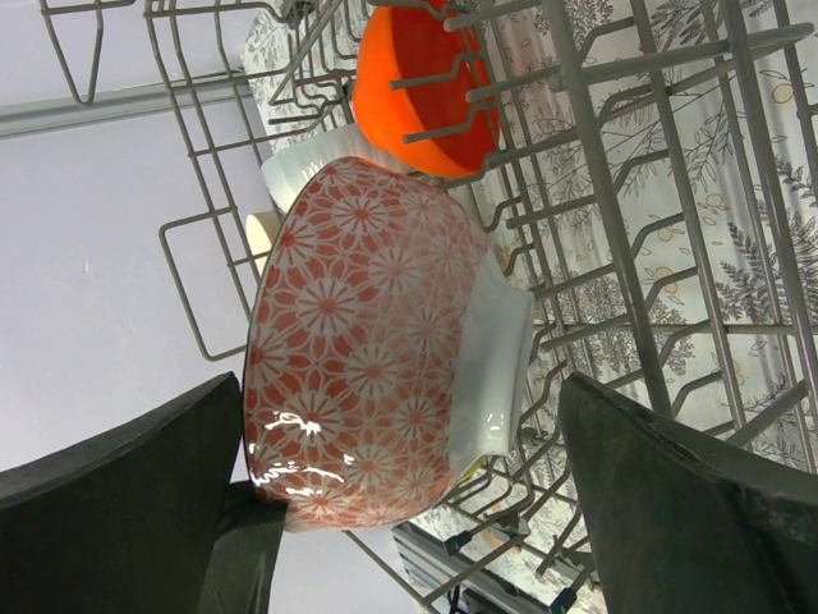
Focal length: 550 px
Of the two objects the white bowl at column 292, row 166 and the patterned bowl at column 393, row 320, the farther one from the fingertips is the white bowl.
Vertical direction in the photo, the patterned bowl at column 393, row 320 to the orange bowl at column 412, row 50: up.
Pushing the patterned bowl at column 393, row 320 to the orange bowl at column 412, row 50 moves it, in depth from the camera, farther
